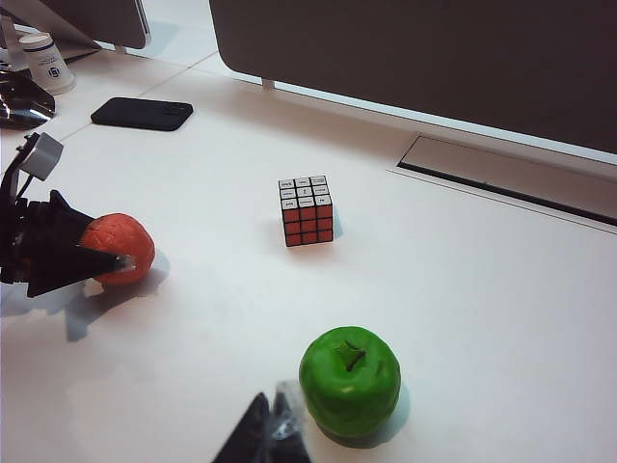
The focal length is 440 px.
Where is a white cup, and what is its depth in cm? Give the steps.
Position in the image: (47, 60)
Opposite edges: (31, 72), (61, 54)
Size in pixels = sqrt((61 - 31)^2 + (72 - 54)^2) = 35 px
Real size: about 6.3 cm
Depth = focal length * real size / size in pixels = 440 * 6.3 / 35 = 79.2 cm
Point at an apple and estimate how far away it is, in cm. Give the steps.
Position in the image: (349, 379)
Opposite edges: (305, 396), (399, 367)
Size in pixels = sqrt((399 - 305)^2 + (396 - 367)^2) = 98 px
Real size: about 7.5 cm
Depth = focal length * real size / size in pixels = 440 * 7.5 / 98 = 33.7 cm
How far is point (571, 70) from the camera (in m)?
0.563
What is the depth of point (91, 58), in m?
0.981
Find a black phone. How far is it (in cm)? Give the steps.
Position in the image: (141, 113)
Opposite edges: (96, 110), (188, 118)
Size in pixels = sqrt((188 - 96)^2 + (118 - 110)^2) = 92 px
Real size: about 17.0 cm
Depth = focal length * real size / size in pixels = 440 * 17.0 / 92 = 81.3 cm
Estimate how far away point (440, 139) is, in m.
0.685
